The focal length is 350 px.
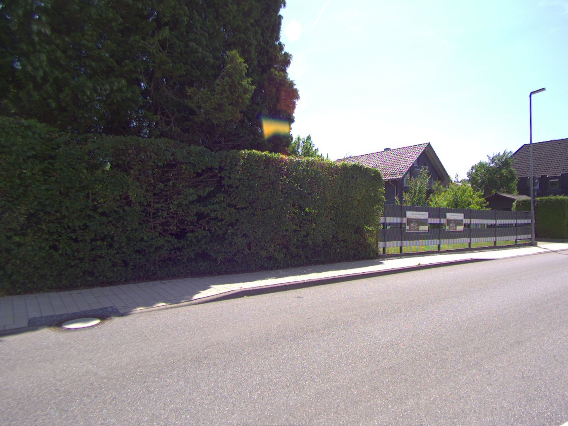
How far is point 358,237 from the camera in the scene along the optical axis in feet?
35.6

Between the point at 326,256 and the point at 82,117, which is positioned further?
the point at 326,256

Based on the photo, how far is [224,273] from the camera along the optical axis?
800 centimetres

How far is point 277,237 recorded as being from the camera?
30.9 ft

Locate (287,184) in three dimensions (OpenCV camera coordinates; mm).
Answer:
(91, -706, 8882)

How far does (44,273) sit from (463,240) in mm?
16956

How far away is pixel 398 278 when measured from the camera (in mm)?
8301

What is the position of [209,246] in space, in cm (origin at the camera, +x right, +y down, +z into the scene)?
(-172, 75, 802)

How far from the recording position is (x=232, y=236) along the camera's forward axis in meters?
8.08

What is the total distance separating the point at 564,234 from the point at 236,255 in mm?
25322

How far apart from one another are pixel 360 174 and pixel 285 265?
3.73 meters

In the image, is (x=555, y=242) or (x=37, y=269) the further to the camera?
(x=555, y=242)

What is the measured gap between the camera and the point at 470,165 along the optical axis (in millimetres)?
38263

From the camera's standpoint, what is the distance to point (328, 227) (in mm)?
9953

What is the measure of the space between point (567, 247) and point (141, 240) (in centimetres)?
1896

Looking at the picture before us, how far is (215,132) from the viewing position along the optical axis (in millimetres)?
8995

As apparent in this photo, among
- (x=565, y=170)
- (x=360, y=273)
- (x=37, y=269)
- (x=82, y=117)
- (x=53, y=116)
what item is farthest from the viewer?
(x=565, y=170)

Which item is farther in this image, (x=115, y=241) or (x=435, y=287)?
(x=435, y=287)

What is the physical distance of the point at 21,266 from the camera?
570cm

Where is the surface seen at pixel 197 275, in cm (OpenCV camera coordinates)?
(-192, 132, 767)

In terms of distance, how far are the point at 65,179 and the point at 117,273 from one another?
6.34 feet

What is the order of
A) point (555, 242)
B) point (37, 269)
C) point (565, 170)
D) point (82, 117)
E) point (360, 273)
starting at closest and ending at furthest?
point (37, 269) < point (82, 117) < point (360, 273) < point (555, 242) < point (565, 170)

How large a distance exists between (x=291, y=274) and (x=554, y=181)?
47.8 m
